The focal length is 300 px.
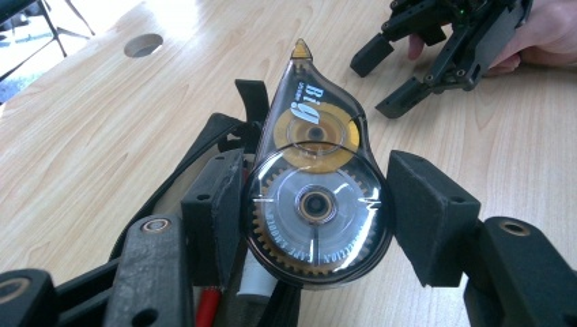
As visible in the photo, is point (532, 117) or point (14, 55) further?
point (14, 55)

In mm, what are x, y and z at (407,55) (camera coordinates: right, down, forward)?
(127, -116, 315)

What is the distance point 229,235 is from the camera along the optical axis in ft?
0.266

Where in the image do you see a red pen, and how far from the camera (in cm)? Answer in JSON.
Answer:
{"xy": [207, 300], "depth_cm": 18.9}

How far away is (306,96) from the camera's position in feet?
0.328

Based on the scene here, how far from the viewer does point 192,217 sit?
6.9 centimetres

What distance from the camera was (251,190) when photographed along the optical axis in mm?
89

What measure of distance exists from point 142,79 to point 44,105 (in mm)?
110

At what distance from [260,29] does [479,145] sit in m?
0.275

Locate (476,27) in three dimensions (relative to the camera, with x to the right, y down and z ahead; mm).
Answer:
(139, -100, 216)

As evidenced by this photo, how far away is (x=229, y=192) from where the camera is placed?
0.081 m

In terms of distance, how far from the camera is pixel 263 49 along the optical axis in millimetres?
343

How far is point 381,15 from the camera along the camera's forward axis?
0.359 m

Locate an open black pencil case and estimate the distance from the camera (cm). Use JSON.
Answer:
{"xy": [214, 136], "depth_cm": 18.6}

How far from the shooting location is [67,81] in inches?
13.61

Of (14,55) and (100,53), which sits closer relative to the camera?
(100,53)

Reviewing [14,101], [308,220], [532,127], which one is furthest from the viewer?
[14,101]

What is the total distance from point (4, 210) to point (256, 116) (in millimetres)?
237

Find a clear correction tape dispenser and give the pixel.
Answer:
(316,169)
